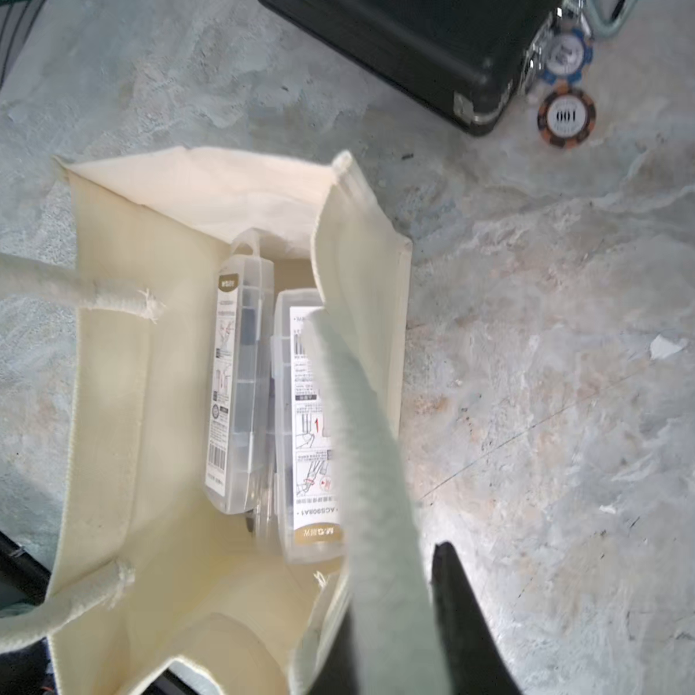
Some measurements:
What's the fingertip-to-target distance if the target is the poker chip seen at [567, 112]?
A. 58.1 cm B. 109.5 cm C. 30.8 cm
C
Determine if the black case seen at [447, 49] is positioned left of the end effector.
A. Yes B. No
B
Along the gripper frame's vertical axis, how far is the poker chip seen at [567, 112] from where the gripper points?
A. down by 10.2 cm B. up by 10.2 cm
B
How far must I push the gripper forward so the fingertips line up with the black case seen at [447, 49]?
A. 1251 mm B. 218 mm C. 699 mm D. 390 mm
B
